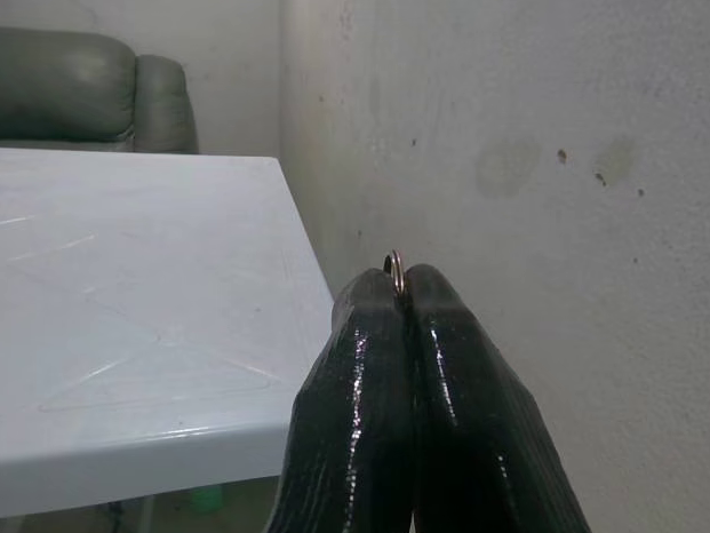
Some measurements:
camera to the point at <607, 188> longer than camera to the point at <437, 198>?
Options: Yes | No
No
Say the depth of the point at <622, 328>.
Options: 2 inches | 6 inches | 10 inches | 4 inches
10 inches
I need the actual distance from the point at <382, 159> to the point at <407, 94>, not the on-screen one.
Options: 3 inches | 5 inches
5 inches
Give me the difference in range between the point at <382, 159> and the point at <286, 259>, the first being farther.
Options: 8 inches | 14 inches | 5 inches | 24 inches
8 inches
